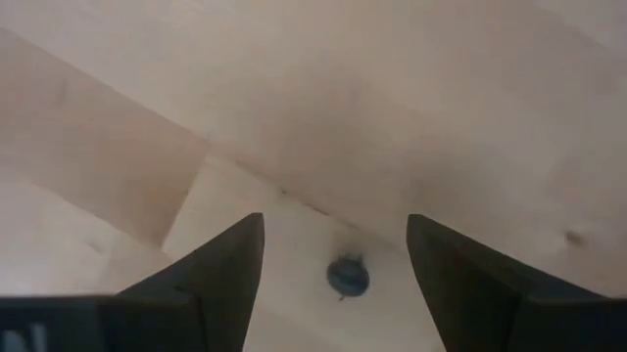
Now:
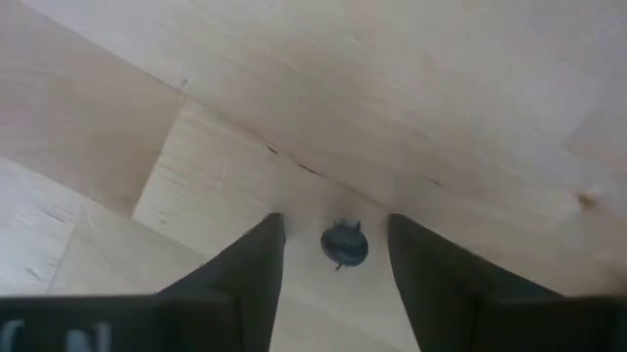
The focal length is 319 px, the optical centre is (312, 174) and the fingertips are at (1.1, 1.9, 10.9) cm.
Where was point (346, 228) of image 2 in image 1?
[349, 262]
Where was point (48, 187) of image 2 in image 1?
[90, 221]
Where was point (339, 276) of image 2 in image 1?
[341, 306]
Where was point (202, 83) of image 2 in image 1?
[225, 136]
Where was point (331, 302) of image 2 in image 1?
[335, 330]
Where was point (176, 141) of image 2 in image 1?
[201, 183]
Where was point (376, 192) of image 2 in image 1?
[379, 229]
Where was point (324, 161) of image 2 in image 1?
[331, 201]
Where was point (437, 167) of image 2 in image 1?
[432, 208]
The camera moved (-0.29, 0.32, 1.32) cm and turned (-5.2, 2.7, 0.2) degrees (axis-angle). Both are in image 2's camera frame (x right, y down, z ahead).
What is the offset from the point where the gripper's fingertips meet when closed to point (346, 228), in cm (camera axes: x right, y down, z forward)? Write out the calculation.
Match in image 1: (349, 262)
Lens distortion: small
Corrected for the turn = (349, 262) rotated by (5.2, -2.7, -0.2) degrees = (333, 231)
Disparity in x = 333 − 346 = -13 px
Pixels from centre = 333 − 312 = 21 px
Depth = (focal length × move right − pixels from centre × move ahead) ÷ disparity = (319 × (-0.29) − 21 × 1.32) ÷ (-13) = (-92.51 − 27.72) ÷ (-13) = -120.23 ÷ (-13) = 9.2 cm
Right of the camera = (x − centre x) × depth ÷ focal length = (346 − 312) × 9.2 ÷ 319 = 1.0 cm
Down from the camera = (y − centre y) × depth ÷ focal length = (228 − 174) × 9.2 ÷ 319 = 1.6 cm
Offset = (right, down, depth) − fingertips = (1.0, 1.6, 9.2) − (1.1, 1.9, 10.9) = (-0.1, -0.3, -1.7) cm
Between the fingers? yes
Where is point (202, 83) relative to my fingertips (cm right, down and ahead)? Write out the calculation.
Match in image 1: (225, 136)
Lens distortion: small
Corrected for the turn = (225, 136) rotated by (5.2, -2.7, -0.2) degrees = (207, 106)
Disparity in y = 106 − 83 = 23 px
Pixels from centre = 106 − 174 = -68 px
Depth = (focal length × move down − pixels from centre × move ahead) ÷ disparity = (319 × 0.32 − (-68) × 1.32) ÷ 23 = (102.08 − (-89.76)) ÷ 23 = 191.84 ÷ 23 = 8.3 cm
Right of the camera = (x − centre x) × depth ÷ focal length = (202 − 312) × 8.3 ÷ 319 = -2.9 cm
Down from the camera = (y − centre y) × depth ÷ focal length = (83 − 174) × 8.3 ÷ 319 = -2.4 cm
Offset = (right, down, depth) − fingertips = (-2.9, -2.4, 8.3) − (1.1, 1.9, 10.9) = (-4.0, -4.3, -2.6) cm
Between the fingers? no
